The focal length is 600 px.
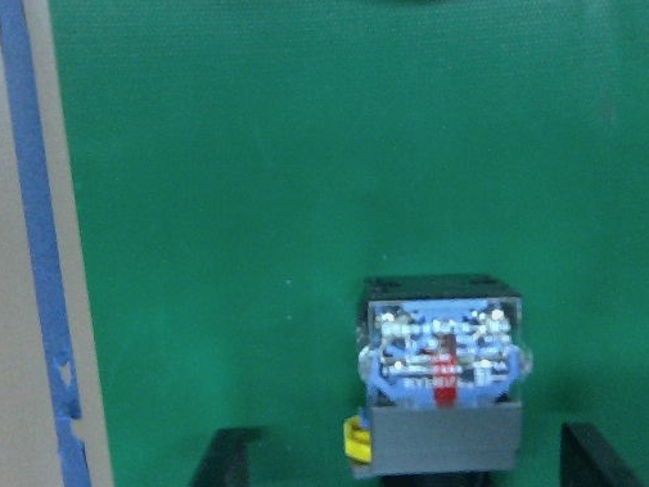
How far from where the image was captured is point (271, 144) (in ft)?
0.472

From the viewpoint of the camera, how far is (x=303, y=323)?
0.489 ft

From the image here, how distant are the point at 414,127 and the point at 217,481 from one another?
9.0 centimetres

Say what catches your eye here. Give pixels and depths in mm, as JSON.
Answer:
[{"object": "button", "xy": [441, 374], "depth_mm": 133}]

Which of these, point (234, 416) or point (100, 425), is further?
point (100, 425)

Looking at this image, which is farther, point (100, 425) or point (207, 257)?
point (100, 425)

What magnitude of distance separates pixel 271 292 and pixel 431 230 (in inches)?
1.65

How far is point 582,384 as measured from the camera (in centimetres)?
15.0

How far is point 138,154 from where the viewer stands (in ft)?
0.474

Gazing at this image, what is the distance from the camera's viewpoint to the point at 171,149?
144 mm

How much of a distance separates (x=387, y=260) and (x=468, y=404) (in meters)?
0.039

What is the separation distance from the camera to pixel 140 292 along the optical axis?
149mm

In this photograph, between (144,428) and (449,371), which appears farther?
(144,428)

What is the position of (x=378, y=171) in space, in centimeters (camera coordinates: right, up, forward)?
(1.3, 1.7, 14.4)

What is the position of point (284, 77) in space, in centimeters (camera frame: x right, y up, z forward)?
(-0.9, 3.9, 14.2)

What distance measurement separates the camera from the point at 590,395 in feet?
0.494

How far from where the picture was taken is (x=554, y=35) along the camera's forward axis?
0.453ft

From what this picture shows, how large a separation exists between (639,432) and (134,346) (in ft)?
0.428
